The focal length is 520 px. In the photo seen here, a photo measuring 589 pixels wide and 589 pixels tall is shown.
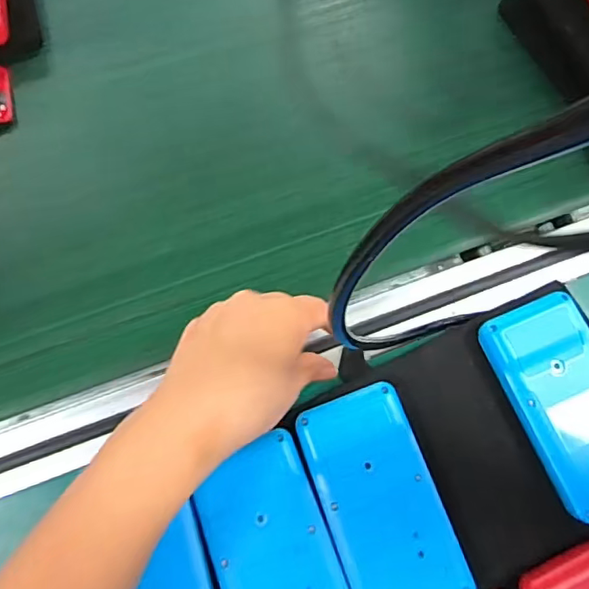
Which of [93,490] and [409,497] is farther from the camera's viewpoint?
[409,497]

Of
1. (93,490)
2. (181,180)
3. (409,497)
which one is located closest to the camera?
(93,490)

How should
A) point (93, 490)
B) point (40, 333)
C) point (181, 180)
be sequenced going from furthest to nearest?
point (181, 180) > point (40, 333) > point (93, 490)

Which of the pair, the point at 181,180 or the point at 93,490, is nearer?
the point at 93,490

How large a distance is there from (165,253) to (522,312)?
0.894 ft

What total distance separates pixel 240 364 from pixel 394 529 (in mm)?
129

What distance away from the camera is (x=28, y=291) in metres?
0.41

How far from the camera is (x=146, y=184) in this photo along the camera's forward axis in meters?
0.45

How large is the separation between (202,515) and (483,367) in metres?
0.19

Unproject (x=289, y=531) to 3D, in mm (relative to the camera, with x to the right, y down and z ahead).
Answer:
(-2, 128, 299)

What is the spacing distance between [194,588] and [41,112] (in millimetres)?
388

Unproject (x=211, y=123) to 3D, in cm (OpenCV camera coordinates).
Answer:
(-7.5, -15.4, 45.9)

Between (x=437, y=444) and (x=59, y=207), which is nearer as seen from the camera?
(x=437, y=444)

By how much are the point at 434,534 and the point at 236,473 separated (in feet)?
0.37

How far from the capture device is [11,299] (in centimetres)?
40.8

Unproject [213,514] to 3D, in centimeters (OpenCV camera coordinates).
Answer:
(-4.4, 12.0, 30.2)

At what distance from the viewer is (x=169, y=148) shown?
0.46 m

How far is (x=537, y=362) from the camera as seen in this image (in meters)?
0.31

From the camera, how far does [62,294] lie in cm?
41.2

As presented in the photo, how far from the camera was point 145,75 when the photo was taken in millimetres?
472

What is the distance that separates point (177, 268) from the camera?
0.42m

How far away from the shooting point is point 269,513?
0.985 ft

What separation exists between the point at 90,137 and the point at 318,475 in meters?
0.34
